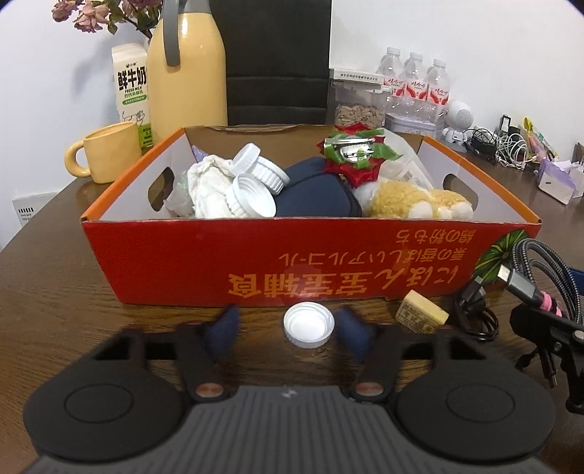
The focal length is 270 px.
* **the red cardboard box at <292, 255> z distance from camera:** 15 cm.
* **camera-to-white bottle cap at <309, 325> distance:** 16 cm.
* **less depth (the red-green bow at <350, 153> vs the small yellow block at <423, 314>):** The small yellow block.
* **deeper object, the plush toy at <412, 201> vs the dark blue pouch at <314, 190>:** The dark blue pouch.
